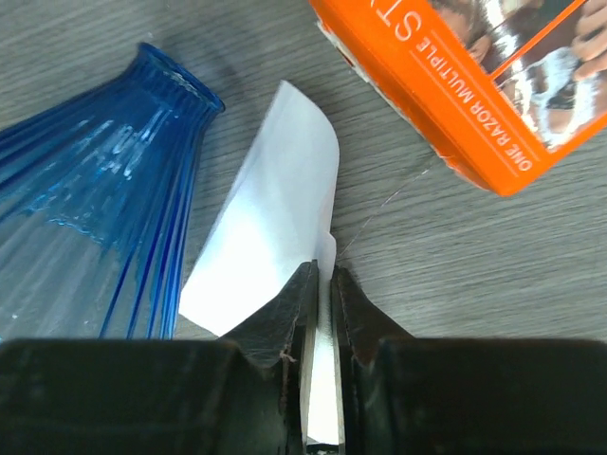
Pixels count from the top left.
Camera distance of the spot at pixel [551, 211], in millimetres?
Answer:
151
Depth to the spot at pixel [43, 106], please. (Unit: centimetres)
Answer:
16.5
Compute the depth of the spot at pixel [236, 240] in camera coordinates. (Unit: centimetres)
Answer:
17.3
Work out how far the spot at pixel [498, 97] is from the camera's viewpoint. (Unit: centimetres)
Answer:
11.5
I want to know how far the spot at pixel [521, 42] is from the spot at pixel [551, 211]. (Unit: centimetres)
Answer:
7.2
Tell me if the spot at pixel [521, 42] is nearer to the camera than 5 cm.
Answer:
No
